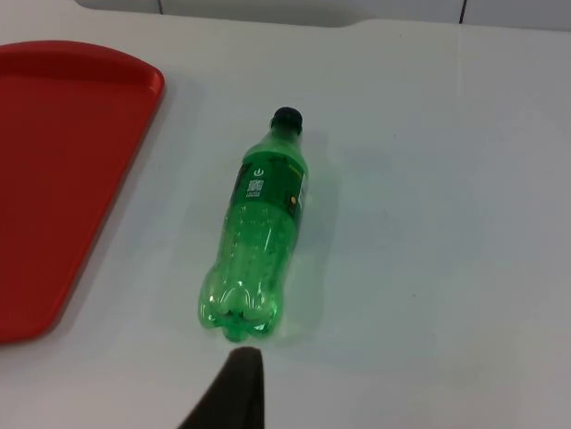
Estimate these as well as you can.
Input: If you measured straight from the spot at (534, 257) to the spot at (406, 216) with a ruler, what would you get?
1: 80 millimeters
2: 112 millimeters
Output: 2
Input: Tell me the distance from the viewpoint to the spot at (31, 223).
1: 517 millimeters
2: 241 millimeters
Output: 1
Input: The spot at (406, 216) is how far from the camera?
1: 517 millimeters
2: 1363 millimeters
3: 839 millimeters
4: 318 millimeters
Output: 1
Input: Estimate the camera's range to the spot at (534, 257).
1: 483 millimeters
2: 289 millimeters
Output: 1
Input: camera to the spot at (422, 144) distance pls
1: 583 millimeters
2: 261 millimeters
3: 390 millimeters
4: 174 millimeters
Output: 1
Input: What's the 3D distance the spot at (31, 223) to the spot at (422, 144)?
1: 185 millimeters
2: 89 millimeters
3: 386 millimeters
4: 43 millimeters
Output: 3
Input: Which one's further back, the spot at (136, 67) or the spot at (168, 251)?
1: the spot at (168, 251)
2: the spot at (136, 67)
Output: 2
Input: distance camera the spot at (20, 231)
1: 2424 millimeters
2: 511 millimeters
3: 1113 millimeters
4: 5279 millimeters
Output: 2
